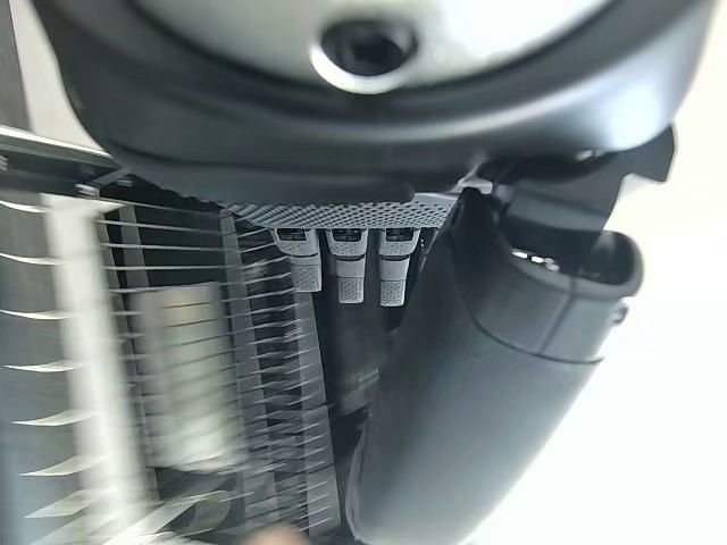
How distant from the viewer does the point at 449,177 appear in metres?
0.062

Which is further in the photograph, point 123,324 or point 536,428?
point 123,324

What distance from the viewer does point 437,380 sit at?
0.076 m

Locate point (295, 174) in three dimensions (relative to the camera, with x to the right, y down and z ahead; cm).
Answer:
(-1.5, -2.0, 6.2)

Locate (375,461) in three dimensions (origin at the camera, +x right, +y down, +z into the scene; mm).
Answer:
(-1, 48, 92)

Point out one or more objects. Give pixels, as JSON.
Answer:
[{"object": "wires", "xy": [206, 376]}]

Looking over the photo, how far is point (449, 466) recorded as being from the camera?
3.29 inches

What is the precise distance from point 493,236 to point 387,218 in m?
0.044

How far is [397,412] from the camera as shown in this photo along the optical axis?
85 millimetres

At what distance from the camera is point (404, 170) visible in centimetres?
6.1

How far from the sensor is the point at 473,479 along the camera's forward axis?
84 millimetres

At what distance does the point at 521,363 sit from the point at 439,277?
2.3 centimetres

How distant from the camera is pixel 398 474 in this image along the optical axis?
0.287 ft

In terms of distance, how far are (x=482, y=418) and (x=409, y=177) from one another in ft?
0.176

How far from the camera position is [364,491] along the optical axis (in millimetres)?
96

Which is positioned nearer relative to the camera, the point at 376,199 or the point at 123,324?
the point at 376,199

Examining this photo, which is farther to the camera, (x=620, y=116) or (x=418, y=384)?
(x=418, y=384)

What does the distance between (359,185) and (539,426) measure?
63 mm
